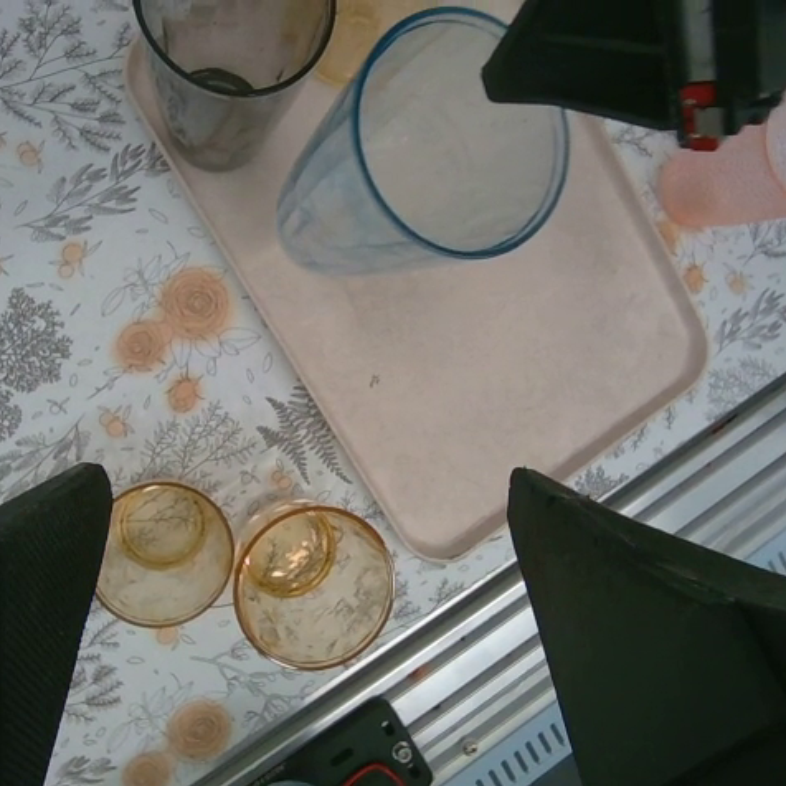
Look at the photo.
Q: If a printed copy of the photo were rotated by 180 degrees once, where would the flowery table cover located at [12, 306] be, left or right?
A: Right.
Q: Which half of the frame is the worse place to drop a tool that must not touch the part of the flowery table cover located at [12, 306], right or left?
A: Left.
